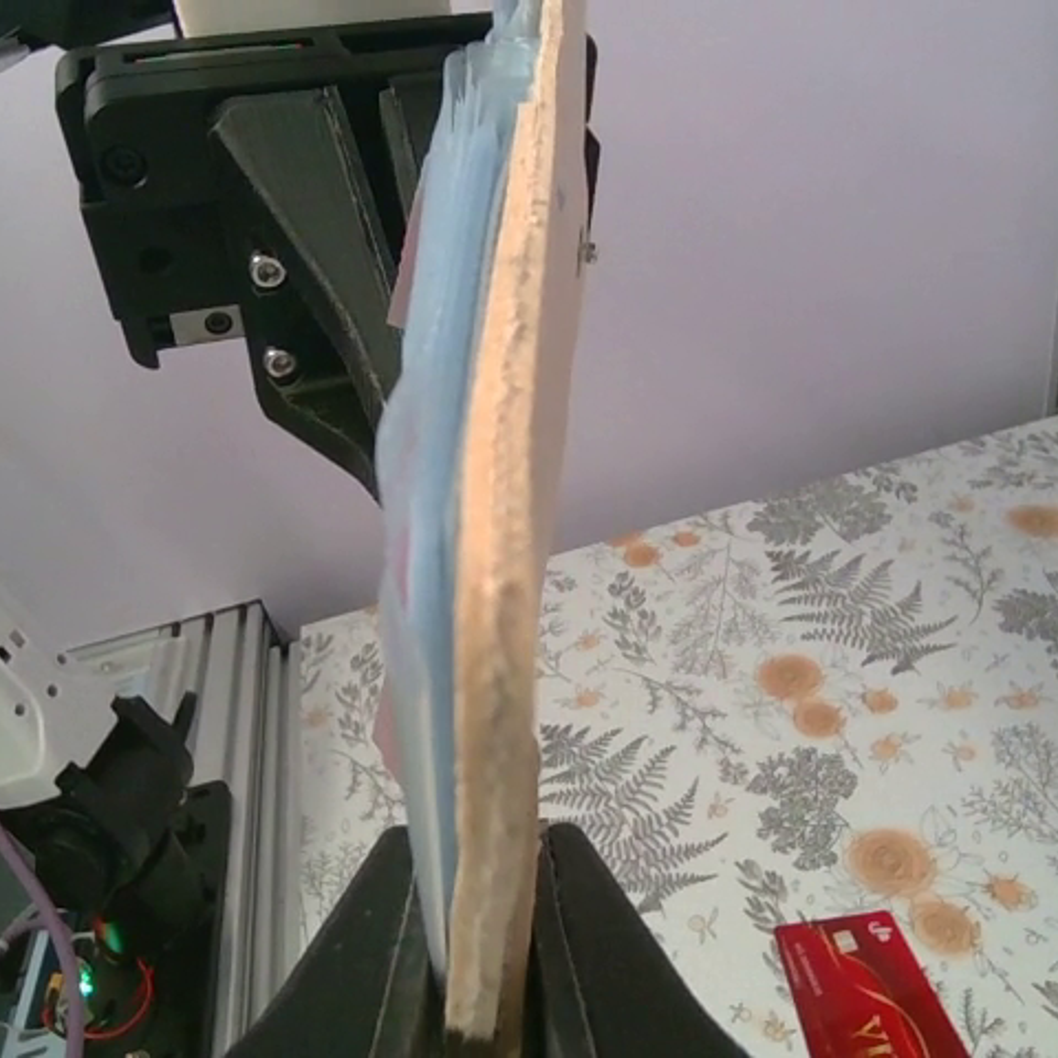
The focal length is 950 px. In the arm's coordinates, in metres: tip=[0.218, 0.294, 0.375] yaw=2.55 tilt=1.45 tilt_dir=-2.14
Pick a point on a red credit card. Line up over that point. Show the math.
Red credit card: at (871, 1012)
Going straight down, the gripper lands: below the picture
Error right in the picture ≈ 0.102 m
Error up in the picture ≈ 0.187 m
Picture right, in the arm's axes = (cos(yaw), sin(yaw)) = (cos(2.55), sin(2.55)) = (-0.830, 0.558)
Picture up, in the arm's axes = (-sin(yaw), cos(yaw)) = (-0.558, -0.830)
Move = error right × picture right + error up × picture up = 0.102 × (-0.830, 0.558) + 0.187 × (-0.558, -0.830) = (-0.189, -0.098) m
Goal = tip + move = (0.218, 0.294) + (-0.189, -0.098) = (0.029, 0.196) m
Length of the move = √((-0.189)² + (-0.098)²) = 0.213 m
Already lined up (within 0.02 m)? 0.213 ≥ 0.02, so no
